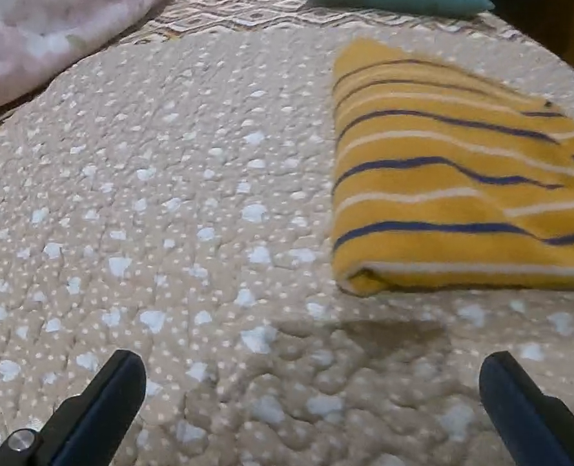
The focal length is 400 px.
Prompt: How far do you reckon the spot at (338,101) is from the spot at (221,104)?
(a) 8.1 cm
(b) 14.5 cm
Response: b

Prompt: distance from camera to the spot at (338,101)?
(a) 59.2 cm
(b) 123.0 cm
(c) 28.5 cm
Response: c

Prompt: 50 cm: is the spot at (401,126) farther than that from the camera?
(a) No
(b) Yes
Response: a

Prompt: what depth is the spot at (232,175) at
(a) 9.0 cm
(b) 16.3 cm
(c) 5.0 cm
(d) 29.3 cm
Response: d

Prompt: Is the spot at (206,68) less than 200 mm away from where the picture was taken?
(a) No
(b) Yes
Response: a

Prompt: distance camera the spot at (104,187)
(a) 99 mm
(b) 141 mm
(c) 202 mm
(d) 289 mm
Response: d

